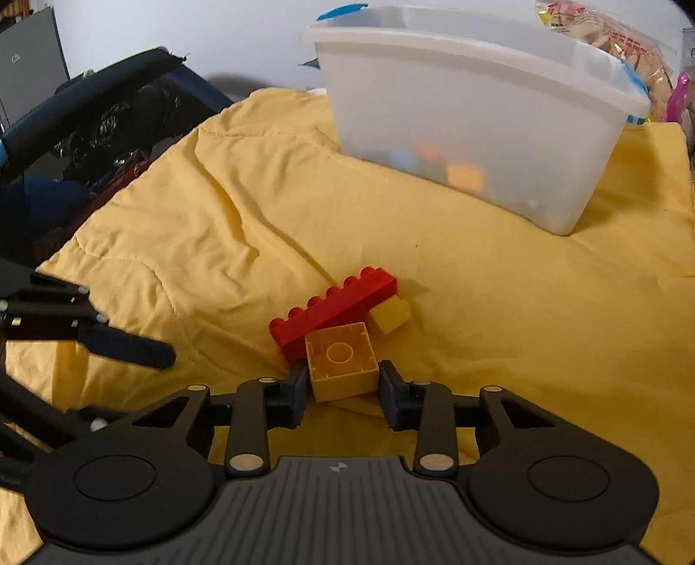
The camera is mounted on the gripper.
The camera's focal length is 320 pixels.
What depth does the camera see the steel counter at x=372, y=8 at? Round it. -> I can't tell, because I don't see any steel counter.
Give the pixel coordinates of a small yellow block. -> x=391, y=315
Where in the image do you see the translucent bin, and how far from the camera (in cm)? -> x=469, y=131, 21 cm
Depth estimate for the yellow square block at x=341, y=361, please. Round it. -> 14 cm
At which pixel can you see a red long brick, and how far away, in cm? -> x=335, y=304, 17 cm
